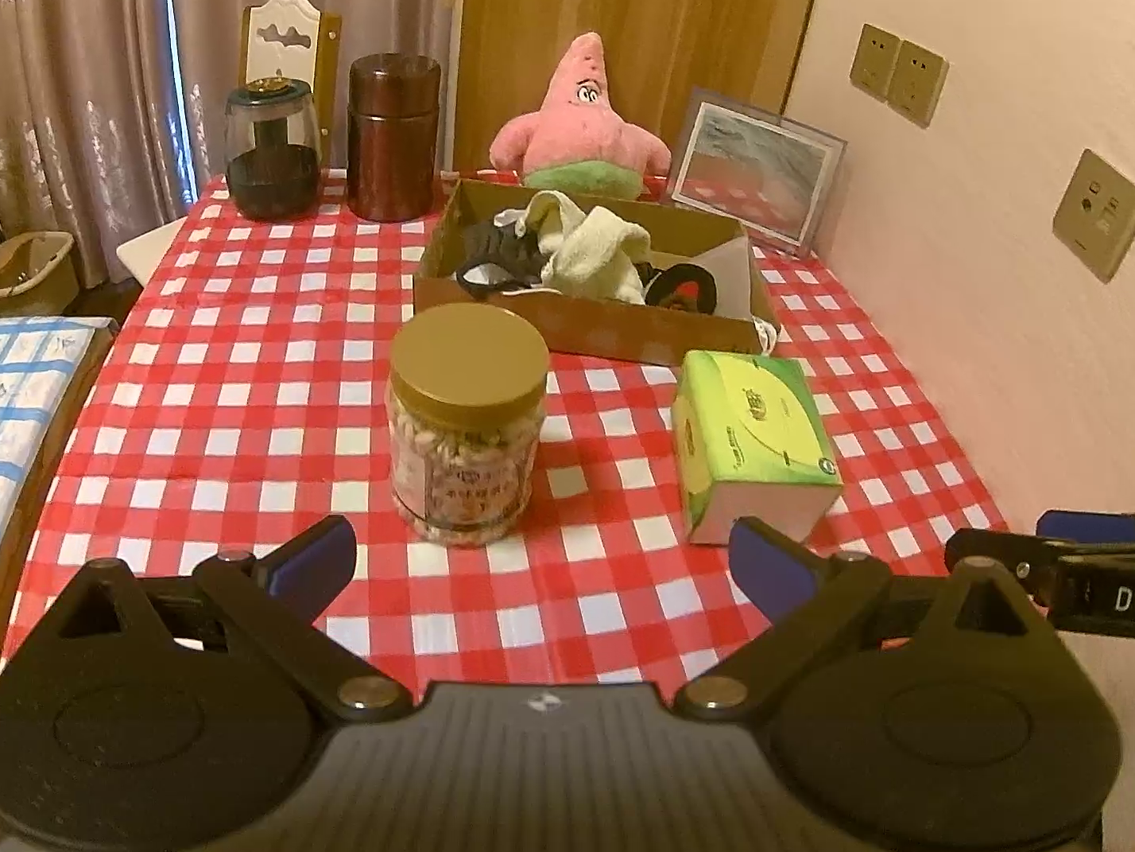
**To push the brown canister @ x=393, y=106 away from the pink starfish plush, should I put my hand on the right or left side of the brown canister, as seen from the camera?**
Right

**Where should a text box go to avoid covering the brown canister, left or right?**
Right

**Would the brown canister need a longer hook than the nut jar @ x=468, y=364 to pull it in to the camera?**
Yes

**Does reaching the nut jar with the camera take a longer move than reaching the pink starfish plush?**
No

